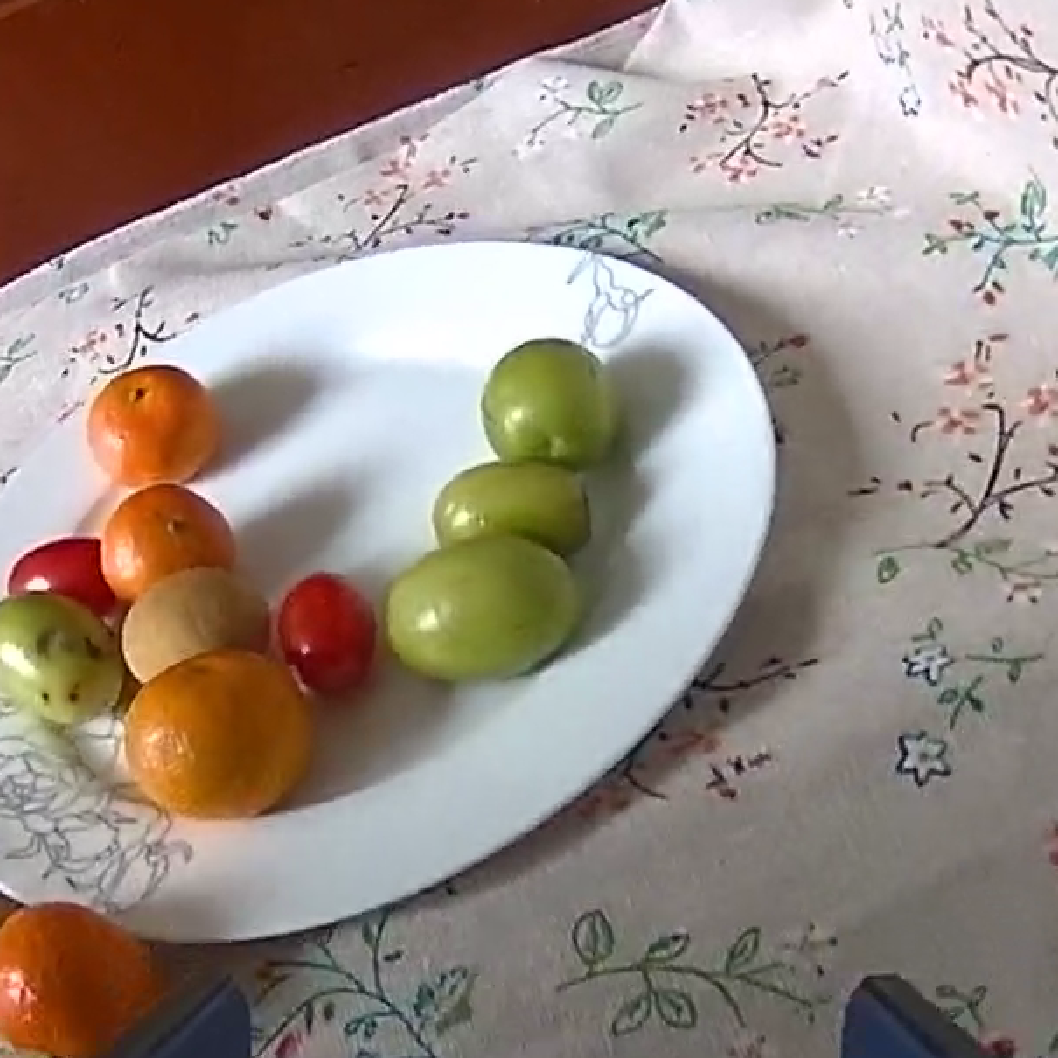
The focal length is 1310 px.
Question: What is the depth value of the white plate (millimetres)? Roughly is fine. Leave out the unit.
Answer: 331

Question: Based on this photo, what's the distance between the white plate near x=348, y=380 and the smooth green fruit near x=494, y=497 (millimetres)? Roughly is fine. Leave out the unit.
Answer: 95

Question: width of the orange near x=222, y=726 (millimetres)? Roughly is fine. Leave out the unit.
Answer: 36

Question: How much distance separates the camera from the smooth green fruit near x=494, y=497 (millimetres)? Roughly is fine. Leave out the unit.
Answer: 257

